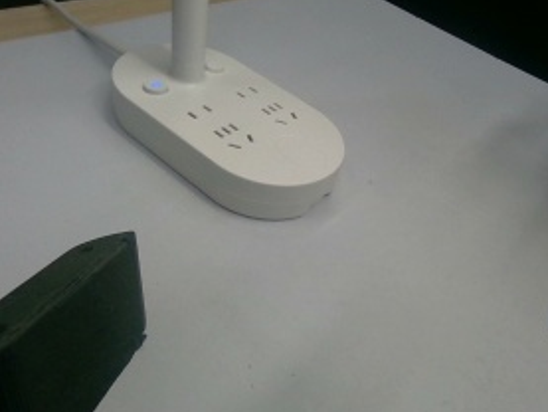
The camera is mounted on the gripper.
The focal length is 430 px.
Operator: If you stretched a string from the surface at (x=48, y=248) straight to the surface at (x=127, y=42), how long would it be? Answer in a sentence.
Robot: As the crow flies, the surface at (x=48, y=248) to the surface at (x=127, y=42) is 9.1 inches.
Operator: closest to cam between the surface at (x=127, y=42) and the surface at (x=48, y=248)? Answer in a sentence.
Robot: The nearer to the camera, of the surface at (x=127, y=42) and the surface at (x=48, y=248), is the surface at (x=48, y=248).
Operator: Estimate how far the surface at (x=329, y=359) lies from the surface at (x=190, y=165) in the physical scene. Answer in a sentence.
Robot: The actual distance between the surface at (x=190, y=165) and the surface at (x=329, y=359) is close to 5.5 inches.
